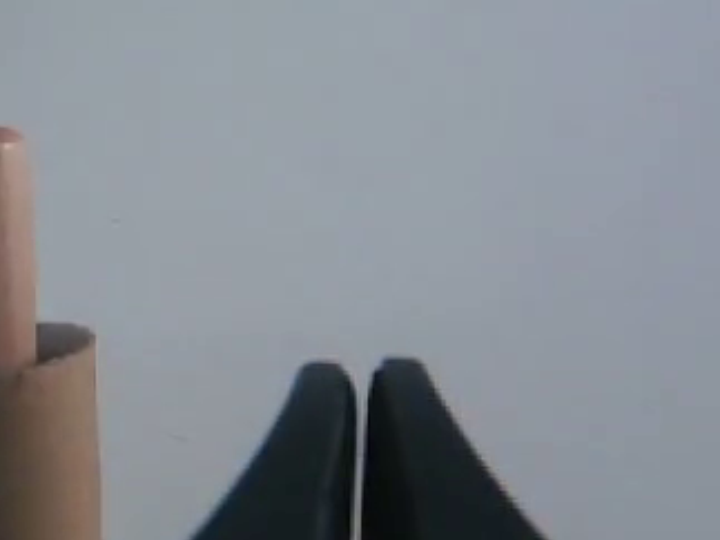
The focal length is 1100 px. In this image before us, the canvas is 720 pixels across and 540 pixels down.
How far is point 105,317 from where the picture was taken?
26.75 inches

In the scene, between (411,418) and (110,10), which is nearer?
(411,418)

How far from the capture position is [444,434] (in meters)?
0.10

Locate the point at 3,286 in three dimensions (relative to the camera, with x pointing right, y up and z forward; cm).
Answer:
(-8.7, -0.4, 27.3)

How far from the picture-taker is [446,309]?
0.68 m

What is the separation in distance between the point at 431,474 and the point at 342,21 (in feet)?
1.86

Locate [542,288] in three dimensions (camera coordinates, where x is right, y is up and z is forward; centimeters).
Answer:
(11.1, -1.1, 67.4)

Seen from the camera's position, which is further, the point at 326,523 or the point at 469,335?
the point at 469,335

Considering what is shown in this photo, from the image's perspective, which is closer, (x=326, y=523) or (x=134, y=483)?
(x=326, y=523)

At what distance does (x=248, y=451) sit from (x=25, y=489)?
17.13 inches

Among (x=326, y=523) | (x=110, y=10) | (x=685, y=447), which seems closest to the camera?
(x=326, y=523)

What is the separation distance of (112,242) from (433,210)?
0.20 m

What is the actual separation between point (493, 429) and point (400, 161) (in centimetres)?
17.6

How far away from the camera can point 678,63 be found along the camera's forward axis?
2.110 ft

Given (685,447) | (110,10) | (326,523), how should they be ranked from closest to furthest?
(326,523), (110,10), (685,447)

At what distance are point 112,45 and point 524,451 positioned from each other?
0.35 m

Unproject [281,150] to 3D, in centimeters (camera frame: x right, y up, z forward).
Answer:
(-4.7, 7.1, 65.5)

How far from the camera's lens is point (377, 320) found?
678 millimetres

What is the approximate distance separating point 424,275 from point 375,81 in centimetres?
12.2

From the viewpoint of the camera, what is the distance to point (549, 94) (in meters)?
0.65

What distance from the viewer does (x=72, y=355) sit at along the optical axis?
273 mm

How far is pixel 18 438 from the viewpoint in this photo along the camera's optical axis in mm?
264

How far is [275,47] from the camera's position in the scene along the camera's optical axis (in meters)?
0.64
